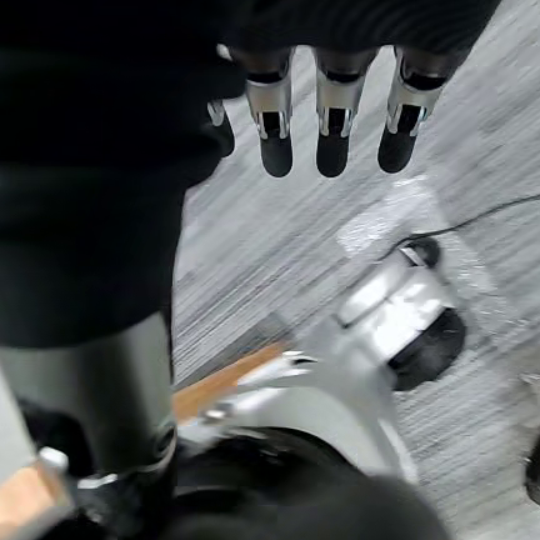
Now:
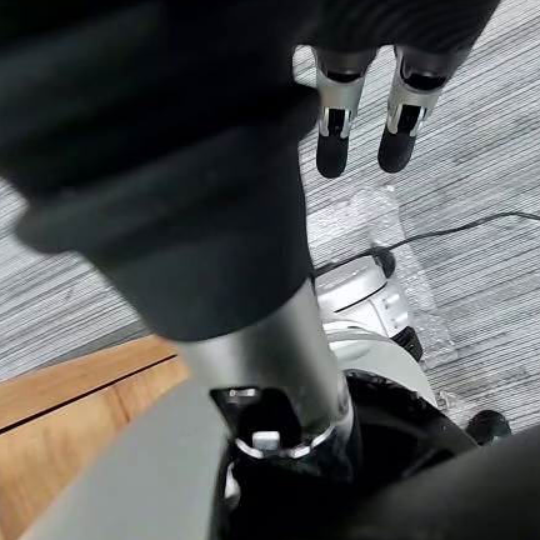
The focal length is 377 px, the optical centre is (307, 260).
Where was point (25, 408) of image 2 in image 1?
hidden
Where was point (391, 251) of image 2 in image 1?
[436, 240]
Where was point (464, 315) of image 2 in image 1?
[530, 290]
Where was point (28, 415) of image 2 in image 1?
hidden
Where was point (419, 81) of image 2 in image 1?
on the gripper
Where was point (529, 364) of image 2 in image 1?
out of view
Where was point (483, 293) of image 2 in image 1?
out of view
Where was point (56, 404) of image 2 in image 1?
hidden
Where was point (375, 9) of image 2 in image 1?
on the gripper
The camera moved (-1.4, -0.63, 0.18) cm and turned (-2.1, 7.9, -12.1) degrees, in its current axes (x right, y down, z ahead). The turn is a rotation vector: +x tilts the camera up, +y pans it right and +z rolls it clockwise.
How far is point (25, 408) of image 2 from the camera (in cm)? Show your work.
In image 1: hidden, so can't triangulate
Depth ≈ 36.9 cm
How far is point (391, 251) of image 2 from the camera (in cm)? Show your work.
In image 1: (436, 240)
Lens distortion: small
Without the rotation = (436, 240) rotated by (2.1, -7.9, 12.1) degrees = (383, 248)
Shift in x = 383 - 391 = -8 px, too small to triangulate
Depth ≈ 73.6 cm
